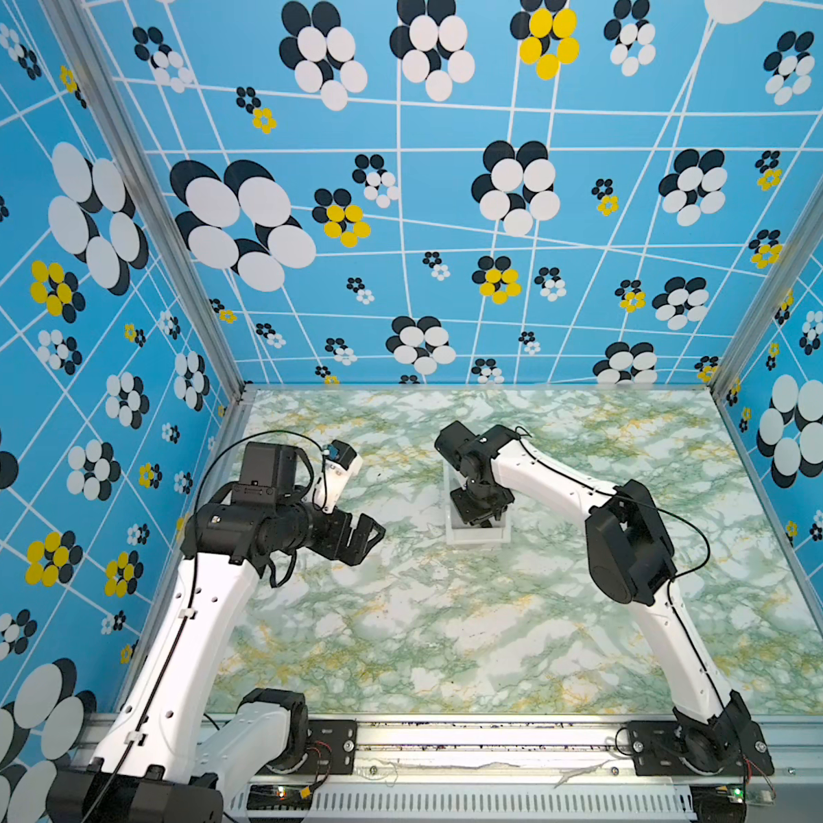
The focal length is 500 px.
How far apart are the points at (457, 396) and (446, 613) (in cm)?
52.2
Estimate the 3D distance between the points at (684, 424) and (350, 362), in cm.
79.2
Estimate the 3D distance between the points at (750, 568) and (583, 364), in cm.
55.8
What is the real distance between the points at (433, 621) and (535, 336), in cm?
65.9
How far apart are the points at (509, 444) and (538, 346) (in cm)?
51.7
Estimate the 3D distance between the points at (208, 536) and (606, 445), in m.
0.856
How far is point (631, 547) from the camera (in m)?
0.591
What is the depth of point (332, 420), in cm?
116.7
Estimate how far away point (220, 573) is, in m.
0.474
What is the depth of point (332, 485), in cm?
67.3
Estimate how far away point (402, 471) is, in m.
1.072
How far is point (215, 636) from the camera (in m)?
0.448
